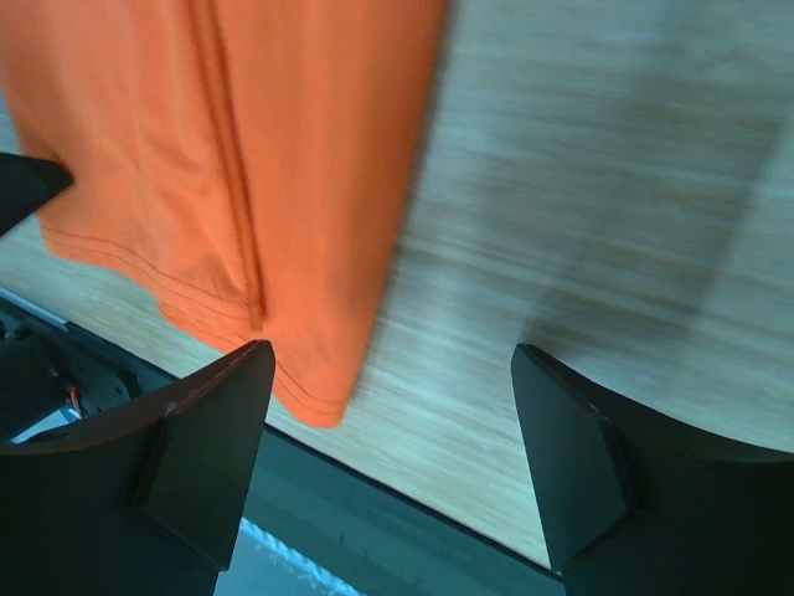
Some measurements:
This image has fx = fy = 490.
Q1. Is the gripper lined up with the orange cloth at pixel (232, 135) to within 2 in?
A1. no

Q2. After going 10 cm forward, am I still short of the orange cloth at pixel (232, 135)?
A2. no

